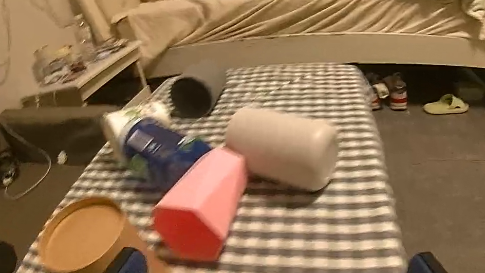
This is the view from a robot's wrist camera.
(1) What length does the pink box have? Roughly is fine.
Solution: 4 inches.
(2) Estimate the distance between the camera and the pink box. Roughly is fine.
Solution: 9 inches.
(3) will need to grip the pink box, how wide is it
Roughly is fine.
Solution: 2 inches.
